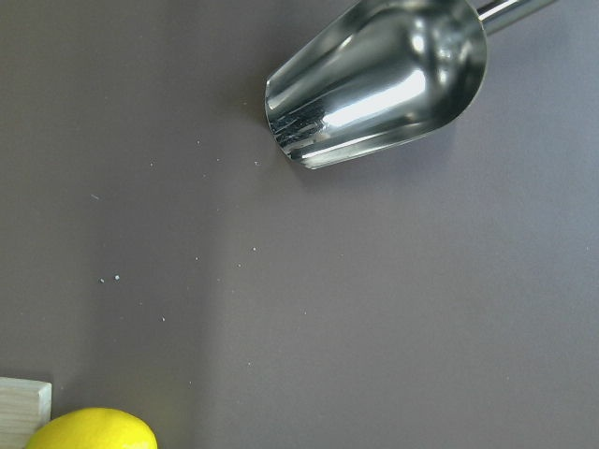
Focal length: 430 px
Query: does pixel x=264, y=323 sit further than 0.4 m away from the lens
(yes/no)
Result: no
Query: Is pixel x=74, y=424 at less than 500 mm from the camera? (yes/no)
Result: yes
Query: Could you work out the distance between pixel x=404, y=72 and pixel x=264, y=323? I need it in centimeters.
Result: 20.6 cm
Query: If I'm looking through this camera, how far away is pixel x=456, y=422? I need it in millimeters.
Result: 339 mm
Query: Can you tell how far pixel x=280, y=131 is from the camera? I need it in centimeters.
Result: 31.1 cm
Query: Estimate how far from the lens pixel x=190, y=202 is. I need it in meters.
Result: 0.319 m
